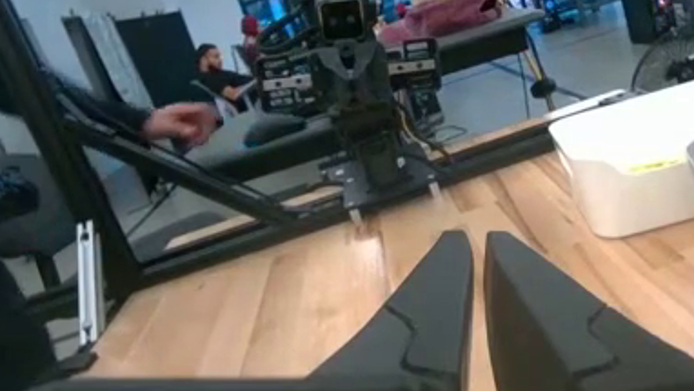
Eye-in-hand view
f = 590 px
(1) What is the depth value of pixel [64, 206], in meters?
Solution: Roughly 0.787m from the viewpoint.
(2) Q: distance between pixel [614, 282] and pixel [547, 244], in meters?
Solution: Straight line: 0.099m.
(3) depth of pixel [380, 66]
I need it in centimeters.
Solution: 58.0cm from the camera.
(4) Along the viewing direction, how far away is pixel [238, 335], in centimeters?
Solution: Somewhere near 58.5cm.
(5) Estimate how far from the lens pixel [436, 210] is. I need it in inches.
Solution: Roughly 27.6in.
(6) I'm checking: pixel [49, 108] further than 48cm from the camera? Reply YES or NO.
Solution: YES
